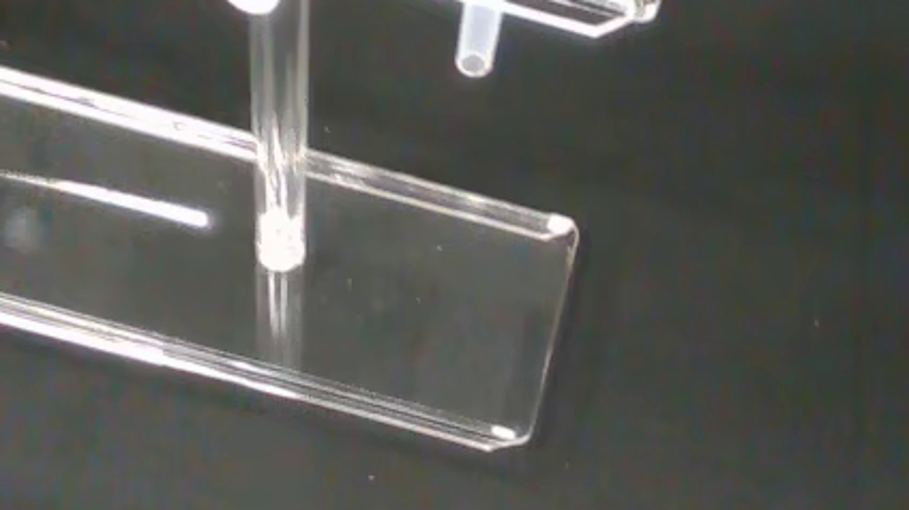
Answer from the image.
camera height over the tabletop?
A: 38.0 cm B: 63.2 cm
A: 38.0 cm
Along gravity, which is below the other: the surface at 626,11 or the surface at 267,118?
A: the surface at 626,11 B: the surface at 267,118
B: the surface at 267,118
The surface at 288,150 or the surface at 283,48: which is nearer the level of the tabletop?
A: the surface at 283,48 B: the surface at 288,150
B: the surface at 288,150
